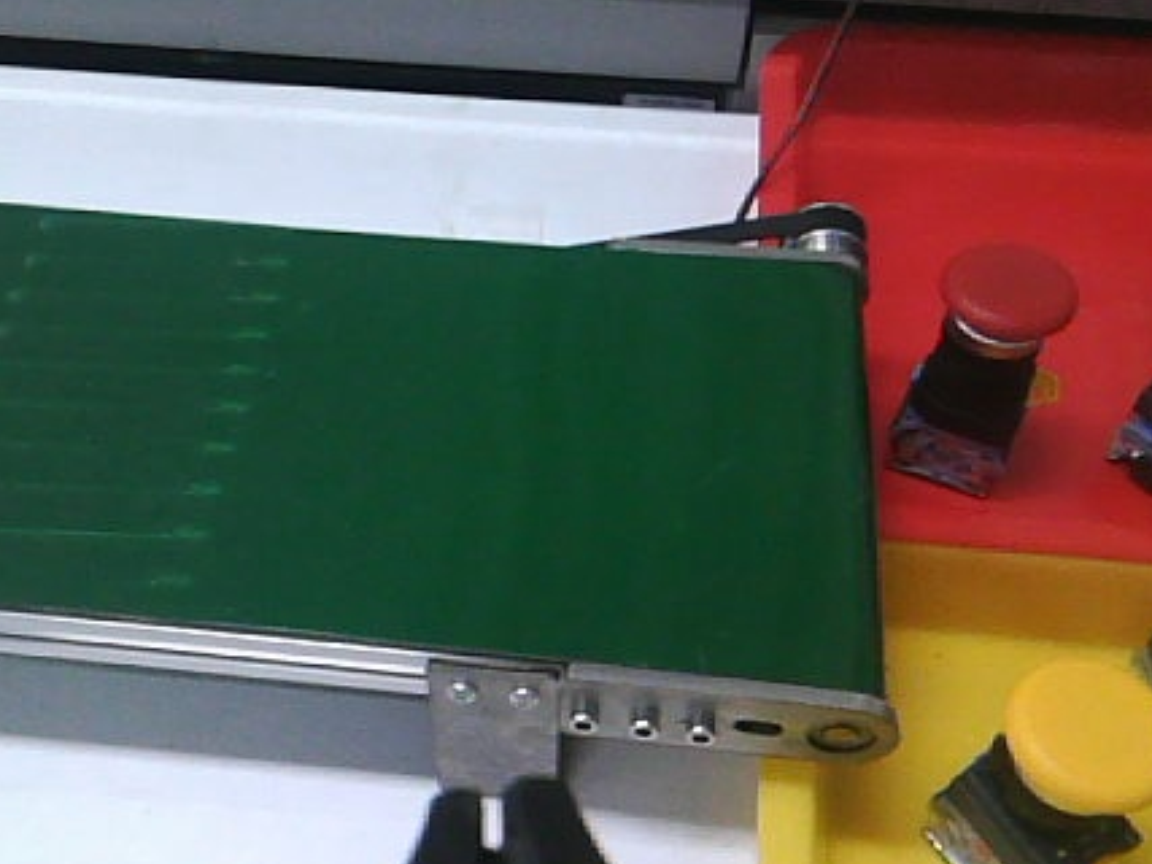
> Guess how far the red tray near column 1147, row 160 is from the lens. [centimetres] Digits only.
52.5
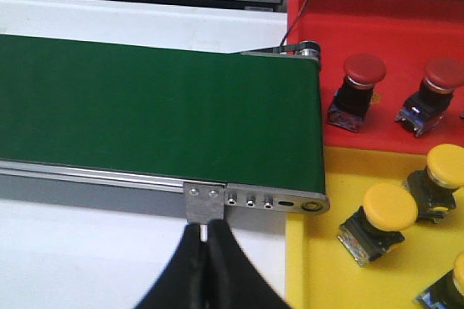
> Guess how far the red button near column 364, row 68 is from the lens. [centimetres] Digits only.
37.8
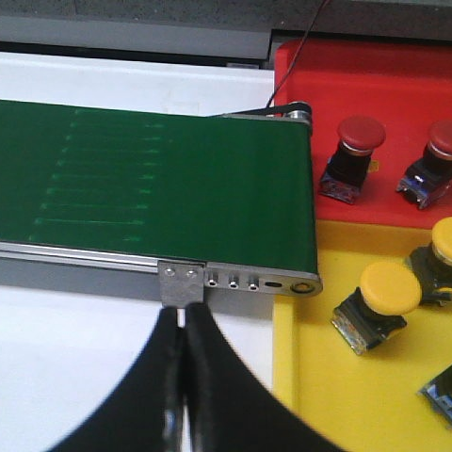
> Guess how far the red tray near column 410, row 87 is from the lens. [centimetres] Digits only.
52.4
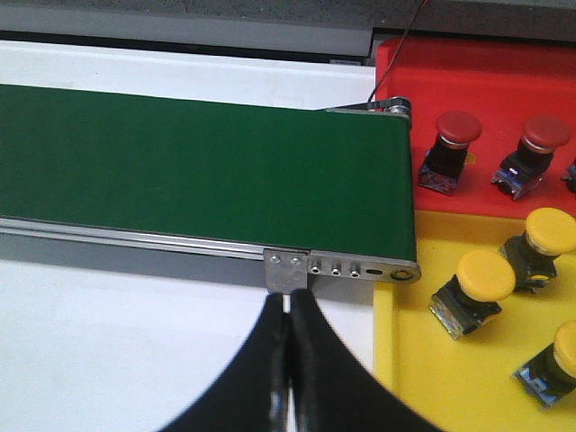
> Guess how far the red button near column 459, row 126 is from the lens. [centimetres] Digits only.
37.8
